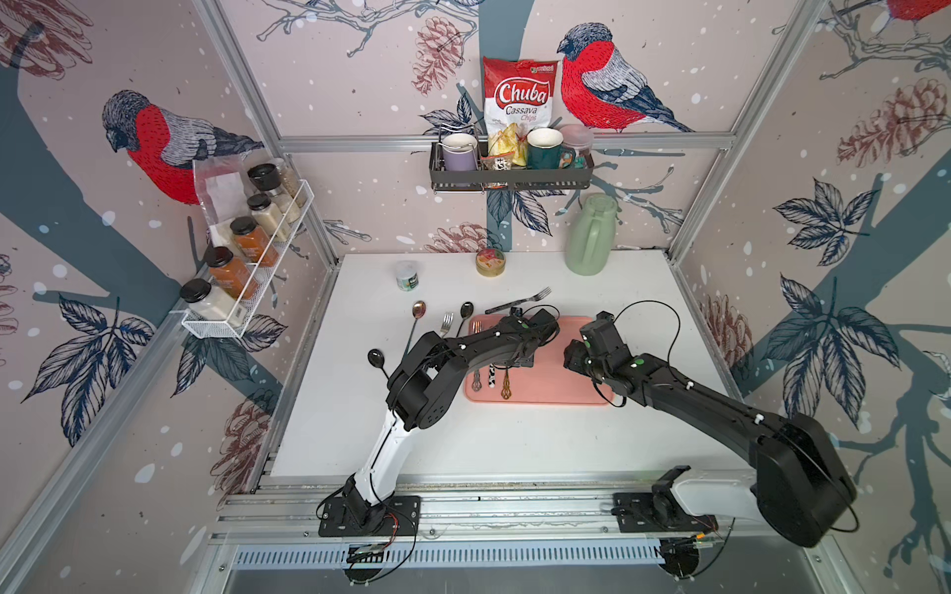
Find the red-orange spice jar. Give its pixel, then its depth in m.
(254, 244), 0.722 m
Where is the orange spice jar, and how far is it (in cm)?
(236, 277), 67.5 cm
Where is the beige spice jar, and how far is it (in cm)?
(265, 215), 77.0 cm
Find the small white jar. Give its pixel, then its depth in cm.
(406, 272), 111.1 cm
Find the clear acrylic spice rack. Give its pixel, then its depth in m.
(220, 310), 0.630 m
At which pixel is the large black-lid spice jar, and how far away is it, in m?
(265, 176), 0.796 m
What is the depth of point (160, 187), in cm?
63.2
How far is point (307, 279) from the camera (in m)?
1.17
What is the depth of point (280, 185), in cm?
82.5
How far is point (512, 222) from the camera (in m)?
1.21
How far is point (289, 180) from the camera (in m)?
0.86
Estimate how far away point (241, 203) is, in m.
0.76
